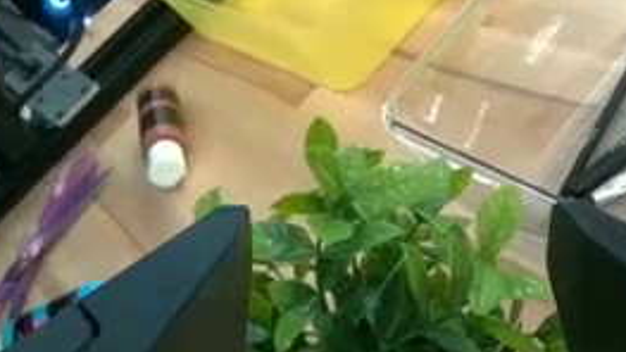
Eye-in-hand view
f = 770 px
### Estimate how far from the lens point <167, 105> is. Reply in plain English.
About 59.8cm from the camera.

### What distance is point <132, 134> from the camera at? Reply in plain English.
Depth: 64.6cm.

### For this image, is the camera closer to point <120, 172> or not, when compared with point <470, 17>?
no

